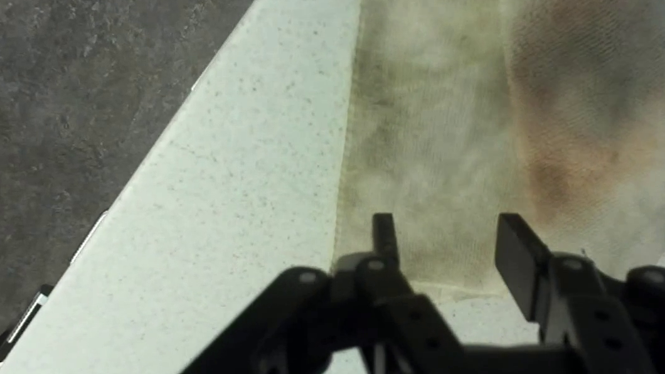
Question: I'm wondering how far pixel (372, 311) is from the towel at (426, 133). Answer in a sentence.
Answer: Pixel (372, 311) lies at a distance from the towel at (426, 133) of about 15 centimetres.

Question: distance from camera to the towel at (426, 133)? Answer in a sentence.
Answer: The estimated depth of the towel at (426, 133) from the camera is 24 centimetres.

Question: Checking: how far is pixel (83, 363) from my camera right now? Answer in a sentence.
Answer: The estimated depth of pixel (83, 363) from the camera is 39 centimetres.

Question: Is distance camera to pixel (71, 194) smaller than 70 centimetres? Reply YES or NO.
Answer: NO

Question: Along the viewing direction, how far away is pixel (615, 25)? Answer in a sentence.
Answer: From the viewpoint of this photo, pixel (615, 25) is 20 centimetres away.

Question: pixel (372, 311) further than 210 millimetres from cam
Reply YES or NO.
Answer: NO

